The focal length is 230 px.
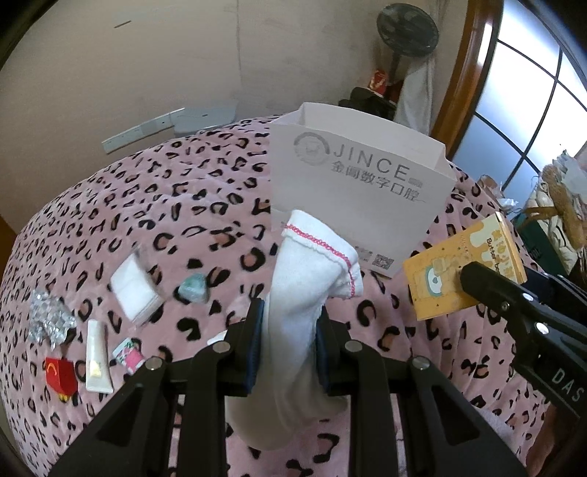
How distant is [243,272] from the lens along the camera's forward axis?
1.000 ft

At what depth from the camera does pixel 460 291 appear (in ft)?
0.342

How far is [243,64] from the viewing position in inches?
33.78

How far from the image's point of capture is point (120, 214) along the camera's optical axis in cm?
35.0

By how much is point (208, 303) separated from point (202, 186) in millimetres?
229

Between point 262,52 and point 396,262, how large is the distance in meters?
1.182

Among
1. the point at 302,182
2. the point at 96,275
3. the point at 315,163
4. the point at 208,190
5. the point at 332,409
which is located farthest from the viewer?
the point at 208,190

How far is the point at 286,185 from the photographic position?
265 millimetres

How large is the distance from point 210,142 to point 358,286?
1.721 feet

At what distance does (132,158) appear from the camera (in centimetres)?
46.6

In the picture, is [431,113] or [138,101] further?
[431,113]

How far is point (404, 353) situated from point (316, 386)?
22.2 centimetres

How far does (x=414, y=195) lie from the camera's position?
7.78 inches

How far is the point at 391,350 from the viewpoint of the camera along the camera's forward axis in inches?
9.61

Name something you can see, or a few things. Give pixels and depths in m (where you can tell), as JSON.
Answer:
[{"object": "pink patterned pack", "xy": [128, 354], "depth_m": 0.218}, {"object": "white sock", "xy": [304, 293], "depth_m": 0.089}, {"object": "white tube", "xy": [95, 356]}, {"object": "small red box", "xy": [61, 374]}, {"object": "pink leopard-print cover", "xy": [183, 205], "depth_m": 0.357}]

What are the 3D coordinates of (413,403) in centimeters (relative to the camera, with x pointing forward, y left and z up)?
(5.1, -4.0, -5.0)

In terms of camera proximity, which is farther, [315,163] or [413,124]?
[413,124]

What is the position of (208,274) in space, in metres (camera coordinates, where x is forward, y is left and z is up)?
(0.304, 0.111, -0.041)
